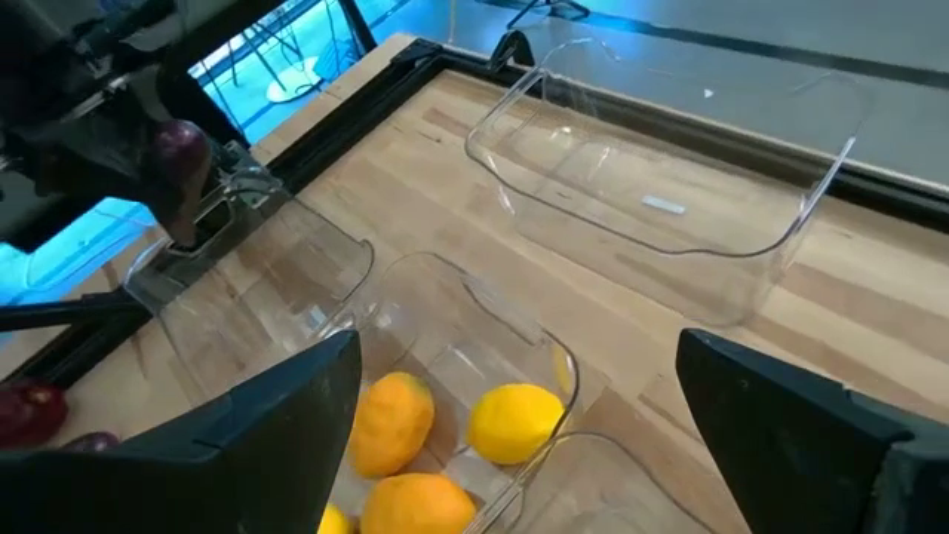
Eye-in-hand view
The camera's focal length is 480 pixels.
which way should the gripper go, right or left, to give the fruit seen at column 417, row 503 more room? right
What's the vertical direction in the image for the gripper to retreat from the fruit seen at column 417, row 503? up
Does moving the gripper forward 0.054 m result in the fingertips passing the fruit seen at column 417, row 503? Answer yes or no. no
